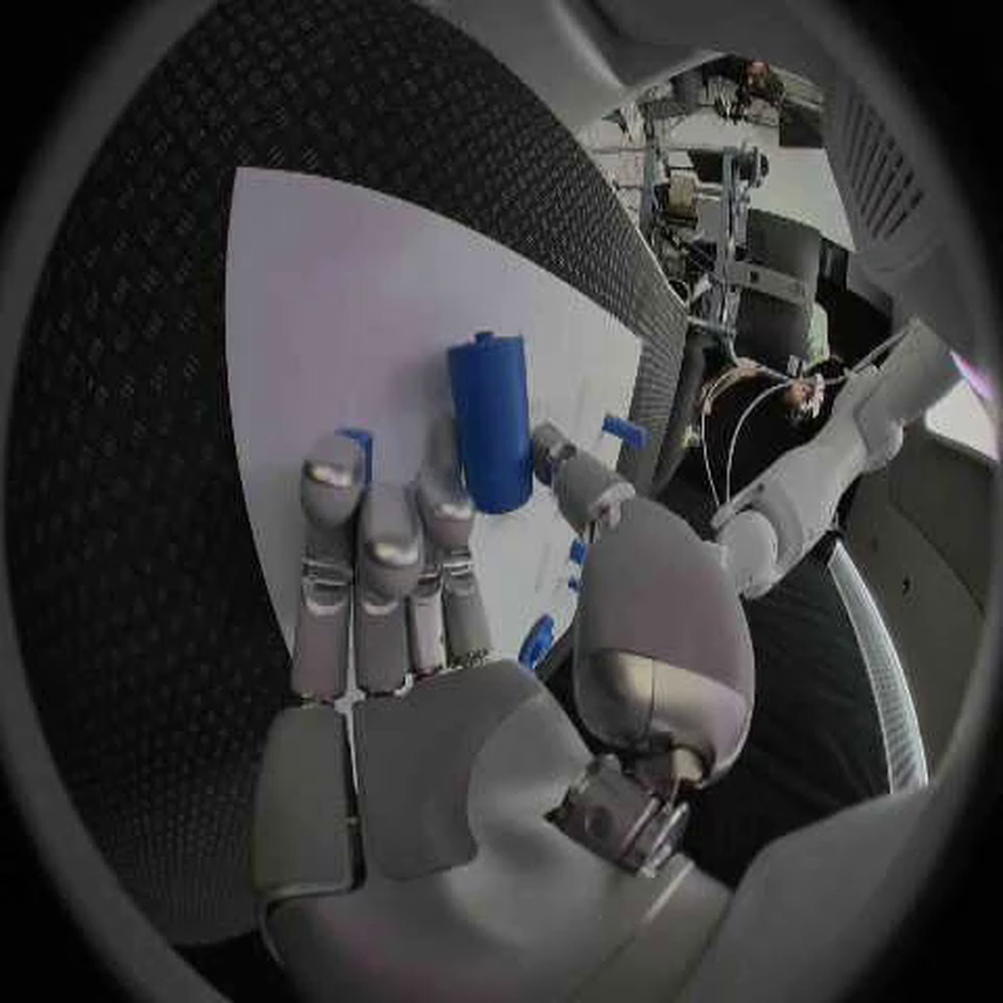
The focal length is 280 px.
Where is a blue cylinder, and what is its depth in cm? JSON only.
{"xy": [485, 375], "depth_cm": 10.6}
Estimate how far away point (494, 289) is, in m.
0.125
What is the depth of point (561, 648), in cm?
48.2
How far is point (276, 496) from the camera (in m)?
0.085
